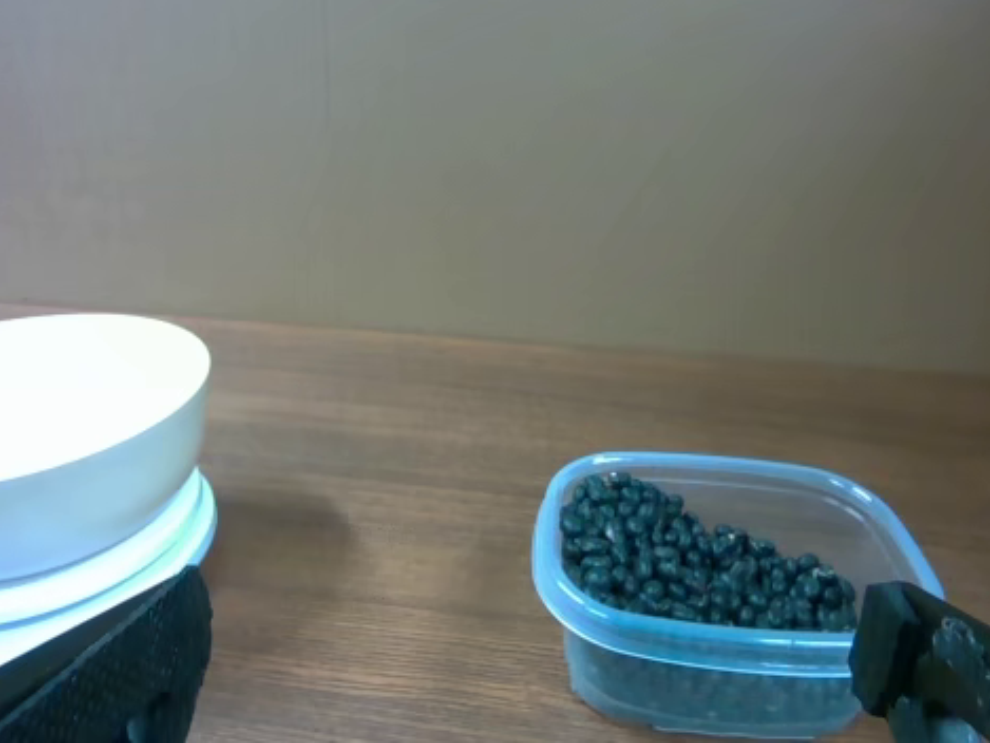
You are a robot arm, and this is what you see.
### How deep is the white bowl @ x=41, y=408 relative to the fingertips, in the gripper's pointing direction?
The approach depth from the fingertips to the white bowl @ x=41, y=408 is about 25.4 cm.

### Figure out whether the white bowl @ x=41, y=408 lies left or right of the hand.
Horizontally, the white bowl @ x=41, y=408 is offset from the gripper to the left.

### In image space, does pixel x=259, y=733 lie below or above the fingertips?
Pixel x=259, y=733 appears below the fingertips in the picture.

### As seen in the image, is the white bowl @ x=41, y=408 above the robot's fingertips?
Yes.

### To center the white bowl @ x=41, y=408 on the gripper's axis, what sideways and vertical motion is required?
The alignment correction needed for the white bowl @ x=41, y=408 in the gripper's own frame is 27.7 cm to the left and 10.6 cm down.

